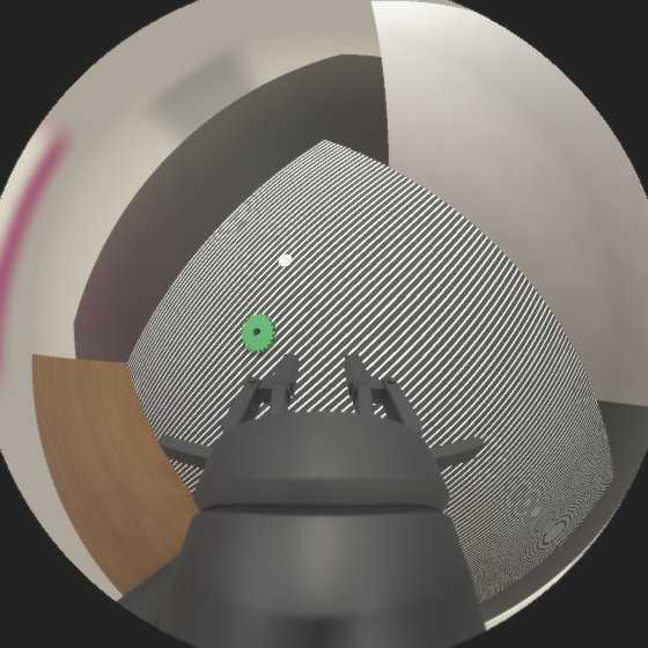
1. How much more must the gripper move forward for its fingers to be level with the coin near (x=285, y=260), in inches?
8.4 in
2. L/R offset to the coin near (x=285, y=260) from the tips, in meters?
left: 0.057 m
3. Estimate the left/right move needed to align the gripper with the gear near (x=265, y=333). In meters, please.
left: 0.082 m
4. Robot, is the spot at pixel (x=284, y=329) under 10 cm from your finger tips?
no
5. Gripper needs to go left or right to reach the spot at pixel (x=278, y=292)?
left
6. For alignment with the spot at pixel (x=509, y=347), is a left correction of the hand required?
no
